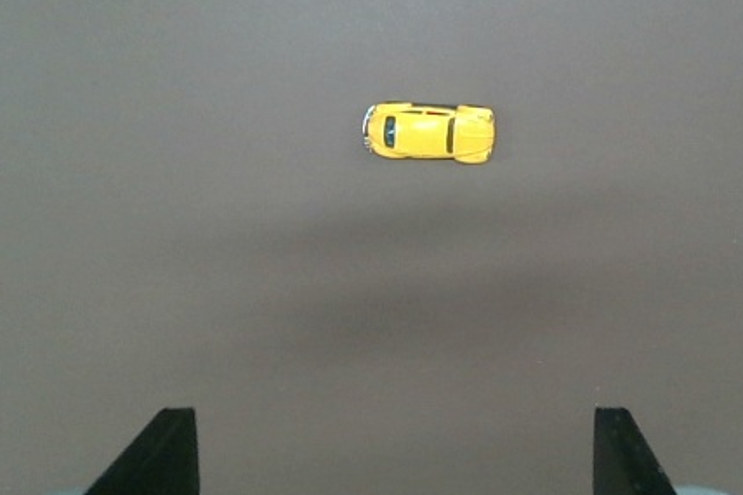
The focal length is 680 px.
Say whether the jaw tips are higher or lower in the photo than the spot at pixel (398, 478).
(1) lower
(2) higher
2
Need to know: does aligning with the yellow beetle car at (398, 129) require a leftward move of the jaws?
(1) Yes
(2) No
1
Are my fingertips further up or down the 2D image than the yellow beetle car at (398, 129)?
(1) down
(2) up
1
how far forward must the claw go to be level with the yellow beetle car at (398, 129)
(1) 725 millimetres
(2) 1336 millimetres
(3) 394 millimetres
3
